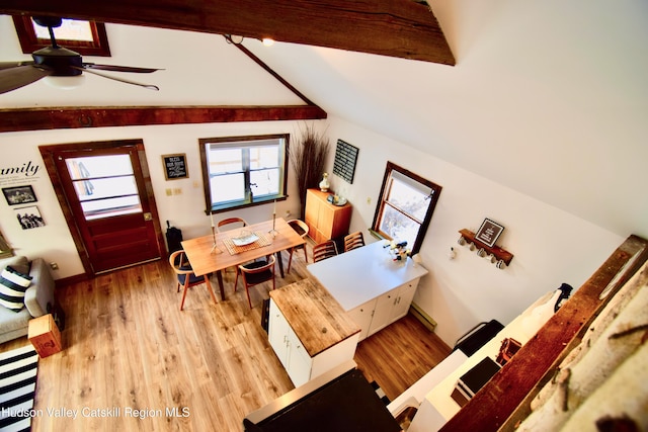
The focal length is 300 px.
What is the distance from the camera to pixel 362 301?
136 inches

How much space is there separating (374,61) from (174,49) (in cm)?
270

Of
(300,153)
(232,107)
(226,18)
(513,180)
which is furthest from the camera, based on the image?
(300,153)

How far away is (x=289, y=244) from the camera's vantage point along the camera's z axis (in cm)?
449

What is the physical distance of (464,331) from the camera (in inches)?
150

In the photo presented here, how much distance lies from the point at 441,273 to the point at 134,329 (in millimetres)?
3979

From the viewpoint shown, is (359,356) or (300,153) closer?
(359,356)

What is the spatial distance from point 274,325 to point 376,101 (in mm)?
2661

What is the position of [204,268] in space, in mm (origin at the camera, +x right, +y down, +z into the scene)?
(-1526, 670, 3871)

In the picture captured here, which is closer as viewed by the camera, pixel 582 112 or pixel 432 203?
pixel 582 112

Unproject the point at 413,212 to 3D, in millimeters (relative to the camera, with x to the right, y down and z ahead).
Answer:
(1244, -42, 4227)

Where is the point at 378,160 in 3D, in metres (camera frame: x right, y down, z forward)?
(0.82, -0.84, 4.60)

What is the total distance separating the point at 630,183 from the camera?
1720mm

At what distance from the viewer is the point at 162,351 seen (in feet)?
11.8

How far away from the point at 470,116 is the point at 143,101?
380cm

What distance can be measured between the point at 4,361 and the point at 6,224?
1.56m

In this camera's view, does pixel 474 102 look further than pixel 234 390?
No

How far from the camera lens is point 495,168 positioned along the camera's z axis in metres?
2.81

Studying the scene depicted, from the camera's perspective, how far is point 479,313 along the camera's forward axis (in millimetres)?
3617

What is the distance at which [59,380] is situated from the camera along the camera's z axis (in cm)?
321

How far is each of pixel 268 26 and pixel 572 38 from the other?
48.0 inches

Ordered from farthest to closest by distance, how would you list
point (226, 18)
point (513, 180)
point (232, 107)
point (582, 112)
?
point (232, 107) → point (513, 180) → point (582, 112) → point (226, 18)

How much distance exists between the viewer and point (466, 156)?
3.00 metres
